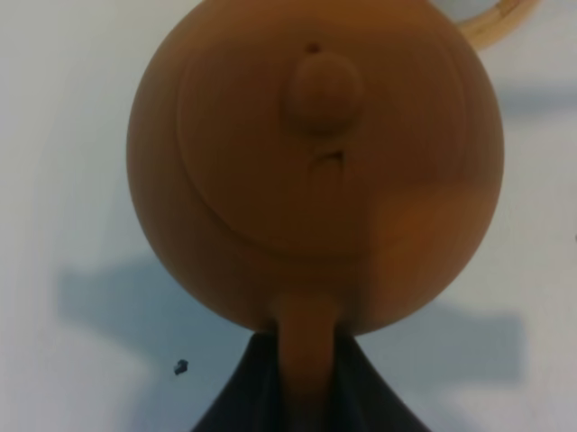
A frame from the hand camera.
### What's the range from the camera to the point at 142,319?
The distance between the lens and the point at 142,319 is 24.5 centimeters.

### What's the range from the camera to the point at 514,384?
The distance between the lens and the point at 514,384 is 19.2 centimeters.

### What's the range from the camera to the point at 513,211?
The distance between the lens and the point at 513,211 is 19.0 centimeters.

